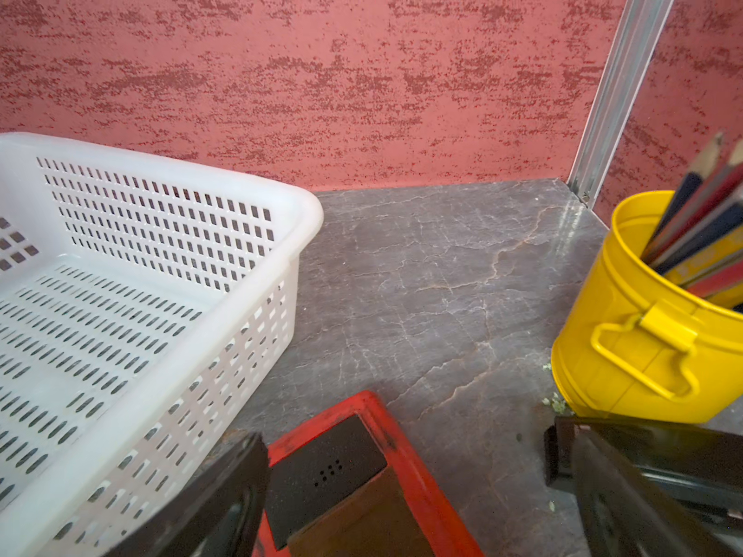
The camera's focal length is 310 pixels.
Measuring horizontal pixel position from the image's left edge, is the black stapler at (698, 463) nearer to that edge than the red multimeter at (399, 453)? -> No.
Which side of the black stapler at (698, 463) do I nudge, left or right, so it ends up closer to the middle of the image? -> Right.
